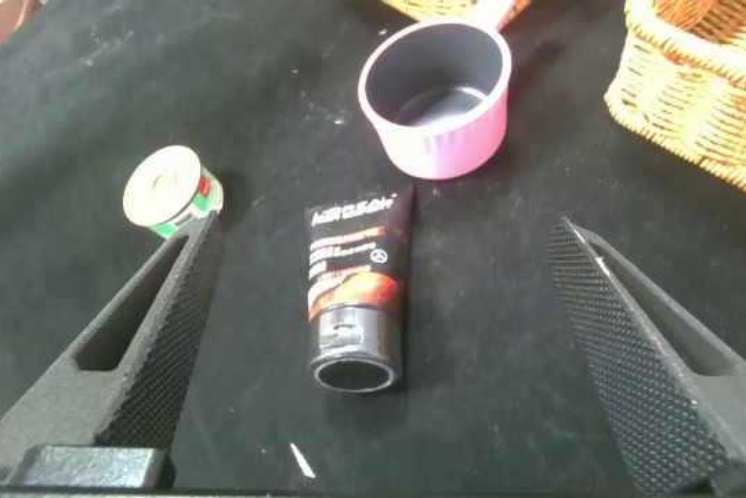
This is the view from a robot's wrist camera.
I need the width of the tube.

5.2 centimeters

